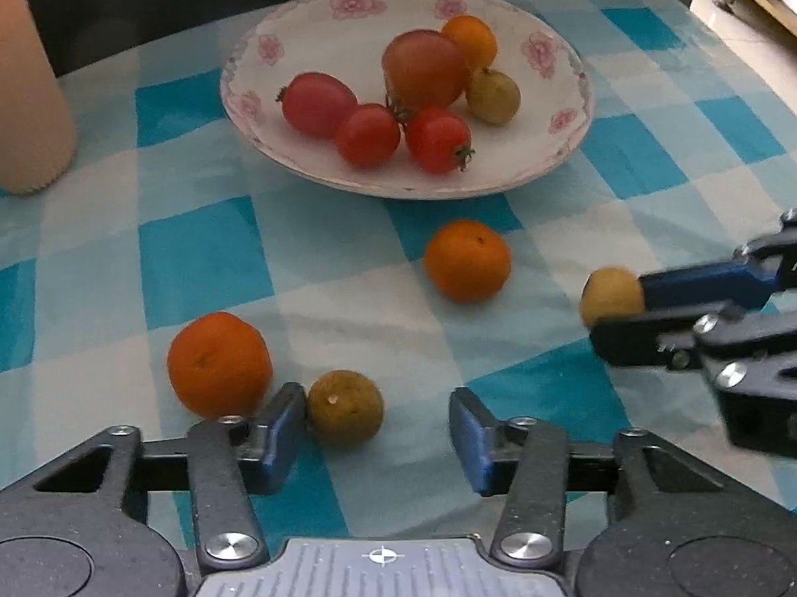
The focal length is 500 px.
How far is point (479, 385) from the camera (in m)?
0.17
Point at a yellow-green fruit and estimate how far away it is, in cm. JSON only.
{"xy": [492, 96], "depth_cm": 21.4}
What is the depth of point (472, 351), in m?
0.18
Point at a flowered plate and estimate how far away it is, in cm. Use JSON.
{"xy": [317, 13], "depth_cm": 25.6}
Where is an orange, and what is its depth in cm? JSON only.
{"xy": [220, 364], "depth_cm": 14.8}
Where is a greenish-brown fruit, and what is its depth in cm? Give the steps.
Pixel: (345, 407)
Endpoints: (345, 370), (345, 447)
Apparent size = 447 - 370 = 77 px
Actual size: about 2.5 cm
Depth = focal length * actual size / apparent size = 500 * 2.5 / 77 = 16.2 cm
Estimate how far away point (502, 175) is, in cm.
20.4
